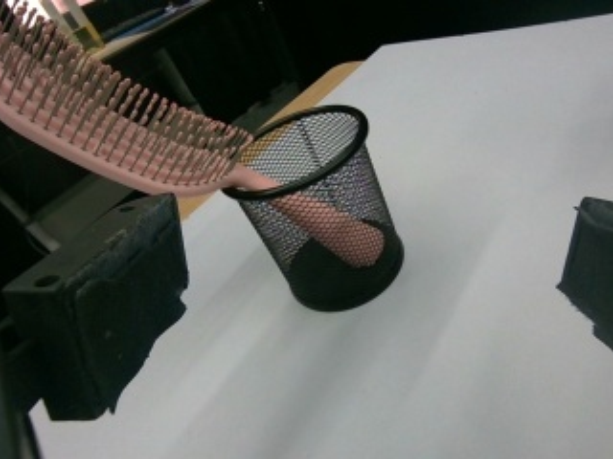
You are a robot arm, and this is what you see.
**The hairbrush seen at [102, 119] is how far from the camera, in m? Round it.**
0.19

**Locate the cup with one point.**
[326, 217]

